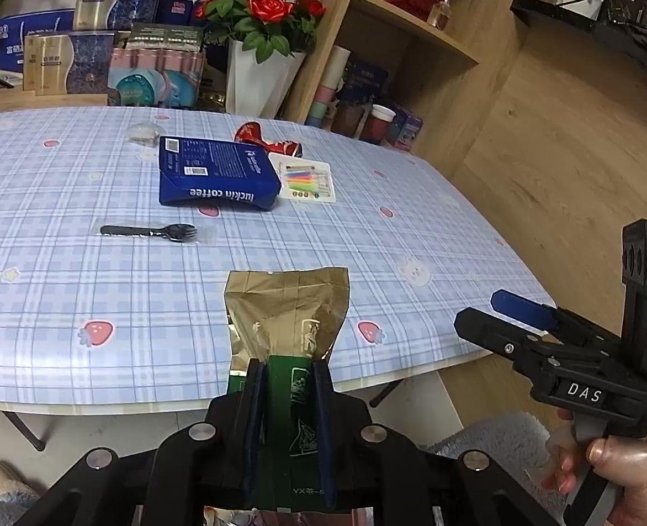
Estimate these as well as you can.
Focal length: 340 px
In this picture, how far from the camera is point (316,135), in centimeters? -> 72.9 centimeters, roughly.
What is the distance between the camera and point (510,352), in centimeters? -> 16.2 centimeters from the camera.
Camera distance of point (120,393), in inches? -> The camera is 8.3 inches from point (120,393).
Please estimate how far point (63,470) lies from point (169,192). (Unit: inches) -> Somewhere around 23.3 inches.
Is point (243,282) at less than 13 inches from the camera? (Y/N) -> Y.
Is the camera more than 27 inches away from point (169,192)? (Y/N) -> N.
